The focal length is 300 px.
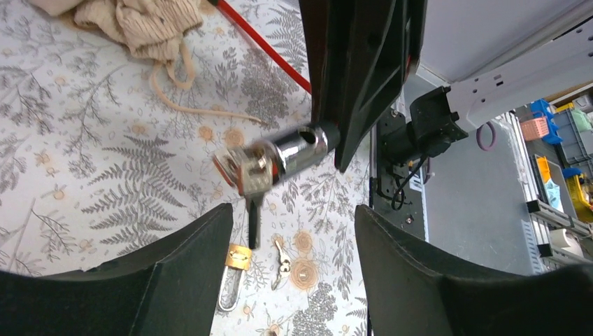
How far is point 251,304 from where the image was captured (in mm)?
352

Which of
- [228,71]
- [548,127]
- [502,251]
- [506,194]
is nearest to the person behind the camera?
[228,71]

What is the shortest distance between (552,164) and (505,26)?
9.055 ft

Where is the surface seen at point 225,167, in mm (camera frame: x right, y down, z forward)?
(-30, -1, 123)

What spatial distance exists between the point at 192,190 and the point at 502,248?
2.116ft

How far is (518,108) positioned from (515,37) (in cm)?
294.3

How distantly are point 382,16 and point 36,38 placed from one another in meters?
0.40

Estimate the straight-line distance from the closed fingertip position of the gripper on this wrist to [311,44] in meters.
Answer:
0.10

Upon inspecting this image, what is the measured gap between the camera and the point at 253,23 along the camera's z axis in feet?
1.71

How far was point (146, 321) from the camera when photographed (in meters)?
0.07

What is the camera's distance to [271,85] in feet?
1.61

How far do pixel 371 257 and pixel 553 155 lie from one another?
3.98 metres

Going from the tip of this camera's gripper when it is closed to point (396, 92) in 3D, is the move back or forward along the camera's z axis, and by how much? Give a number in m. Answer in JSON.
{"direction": "forward", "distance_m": 0.063}

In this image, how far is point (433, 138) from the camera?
1.516 ft

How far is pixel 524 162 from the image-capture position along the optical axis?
0.84 m

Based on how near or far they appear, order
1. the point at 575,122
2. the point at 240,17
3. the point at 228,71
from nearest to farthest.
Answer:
the point at 228,71 < the point at 240,17 < the point at 575,122

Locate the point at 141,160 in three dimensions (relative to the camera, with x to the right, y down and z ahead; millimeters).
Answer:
(-183, -12, 350)

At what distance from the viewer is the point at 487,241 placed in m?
0.62

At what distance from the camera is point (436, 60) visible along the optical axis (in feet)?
2.48

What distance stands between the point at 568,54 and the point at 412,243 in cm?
40.7

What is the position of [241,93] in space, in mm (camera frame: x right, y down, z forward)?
(-86, -118, 456)

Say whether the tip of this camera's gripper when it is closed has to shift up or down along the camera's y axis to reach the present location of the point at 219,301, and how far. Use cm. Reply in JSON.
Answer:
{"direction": "down", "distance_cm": 12.7}

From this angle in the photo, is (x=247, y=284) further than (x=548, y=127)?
No

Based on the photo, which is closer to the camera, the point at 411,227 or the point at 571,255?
the point at 411,227

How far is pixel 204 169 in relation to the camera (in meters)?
0.38

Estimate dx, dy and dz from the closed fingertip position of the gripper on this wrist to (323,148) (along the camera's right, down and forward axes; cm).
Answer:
(1.6, -3.1, 1.0)

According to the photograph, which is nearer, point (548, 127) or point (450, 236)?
point (450, 236)
